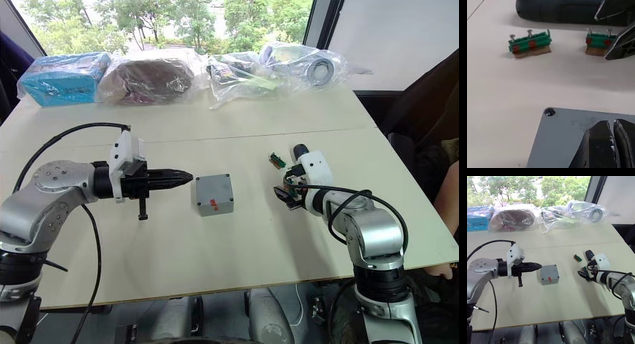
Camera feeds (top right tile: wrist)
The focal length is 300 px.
What's the depth of the lid @ (556, 157) in this frame? A rough figure will do.
Answer:
About 18 cm.
What's the depth of the surface at (596, 27) in this frame? A rough figure will do.
Answer:
About 36 cm.
What's the depth of the surface at (572, 89) in this frame? A rough figure will do.
Answer:
About 29 cm.
What's the depth of the surface at (555, 61) in this frame? A rough figure will do.
Answer:
About 33 cm.
